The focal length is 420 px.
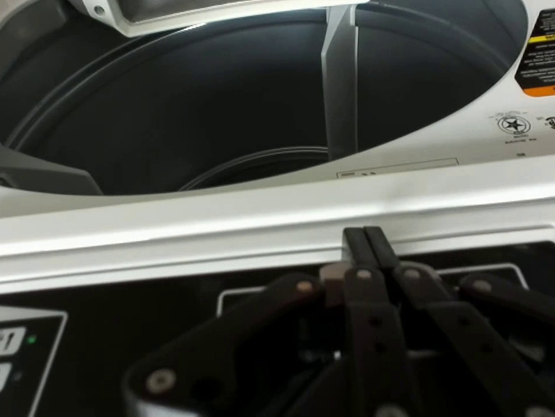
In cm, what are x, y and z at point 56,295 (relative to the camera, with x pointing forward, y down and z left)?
(19.3, 3.9, 10.0)

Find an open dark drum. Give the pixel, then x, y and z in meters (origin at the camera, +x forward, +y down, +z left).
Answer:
(187, 116), at (0.800, -0.172, 0.169)

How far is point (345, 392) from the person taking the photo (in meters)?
0.081

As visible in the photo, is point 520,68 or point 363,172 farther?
point 520,68

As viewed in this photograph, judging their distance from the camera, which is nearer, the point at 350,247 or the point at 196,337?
the point at 196,337

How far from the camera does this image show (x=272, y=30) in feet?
2.330

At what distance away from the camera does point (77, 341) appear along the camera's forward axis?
17.7cm

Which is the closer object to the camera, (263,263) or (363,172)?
(263,263)

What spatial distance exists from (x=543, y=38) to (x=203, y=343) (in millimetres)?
335

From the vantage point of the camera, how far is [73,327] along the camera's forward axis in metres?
0.182

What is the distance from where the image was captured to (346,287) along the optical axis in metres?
0.121

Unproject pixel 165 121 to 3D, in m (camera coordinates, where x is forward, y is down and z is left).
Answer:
(0.787, -0.160, 0.208)

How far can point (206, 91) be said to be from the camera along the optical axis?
77.3cm

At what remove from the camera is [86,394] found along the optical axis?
162 mm

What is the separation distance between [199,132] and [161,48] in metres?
0.172

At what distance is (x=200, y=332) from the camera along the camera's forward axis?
0.101 m

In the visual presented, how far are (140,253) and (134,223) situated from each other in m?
0.017

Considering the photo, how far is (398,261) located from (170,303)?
10.0 centimetres
